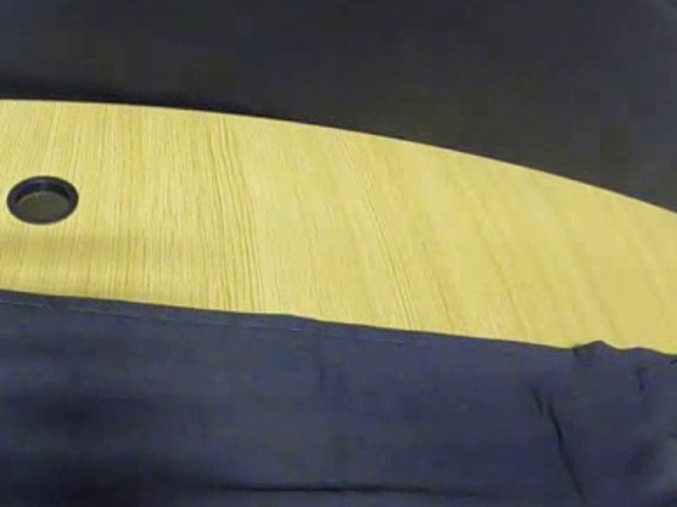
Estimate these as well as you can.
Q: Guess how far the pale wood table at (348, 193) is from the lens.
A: 0.506 m
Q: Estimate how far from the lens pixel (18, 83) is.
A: 0.406 m
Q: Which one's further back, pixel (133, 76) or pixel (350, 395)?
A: pixel (133, 76)
